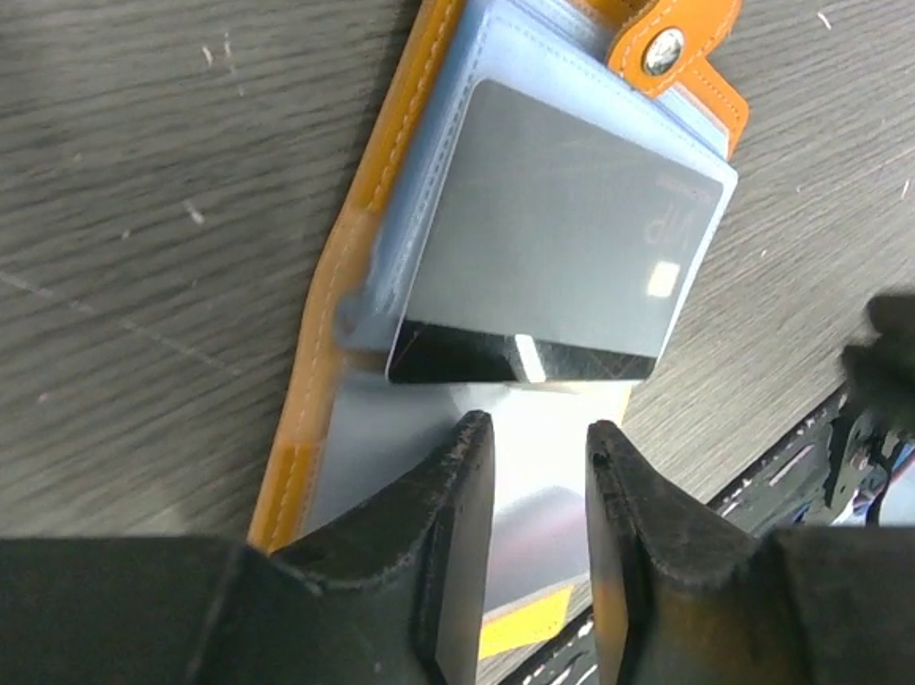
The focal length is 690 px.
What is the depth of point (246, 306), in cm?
11.0
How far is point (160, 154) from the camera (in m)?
0.093
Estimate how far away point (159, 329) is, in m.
0.102
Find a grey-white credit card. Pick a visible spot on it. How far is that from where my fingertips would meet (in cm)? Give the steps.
Where the fingertips would meet: pixel (535, 426), depth ≈ 14.9 cm
Grey-white credit card: pixel (573, 213), depth ≈ 13.3 cm
Ahead = object depth - fingertip depth = 13.3 - 14.9 = -1.6 cm
Right of the fingertips ≈ 0.8 cm
Down from the fingertips ≈ -4.3 cm
Straight-line distance = √(ahead² + right² + down²) = √((-1.6)² + 0.8² + (-4.3)²) = 4.7 cm
